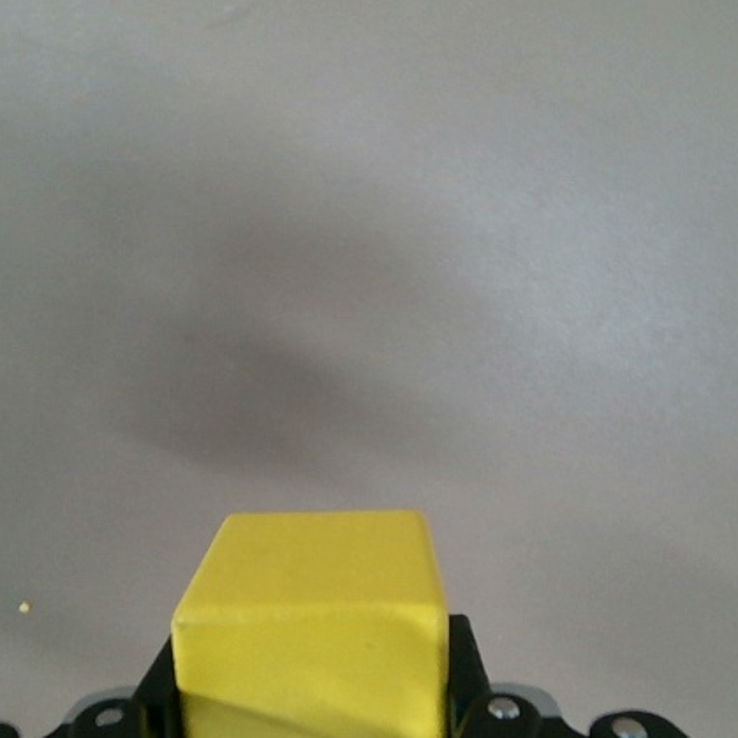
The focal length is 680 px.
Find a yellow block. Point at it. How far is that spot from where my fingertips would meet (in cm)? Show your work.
Where the fingertips would meet: at (324, 647), depth ≈ 16.4 cm
Yellow block: at (312, 615), depth ≈ 12.5 cm
Ahead = object depth - fingertip depth = 12.5 - 16.4 = -3.9 cm
Right of the fingertips ≈ 0.0 cm
Down from the fingertips ≈ -2.0 cm
Total distance = √(ahead² + right² + down²) = √((-3.9)² + 0.0² + (-2.0)²) = 4.4 cm
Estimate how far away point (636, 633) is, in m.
0.324
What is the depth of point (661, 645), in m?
0.325
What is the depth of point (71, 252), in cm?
30.3
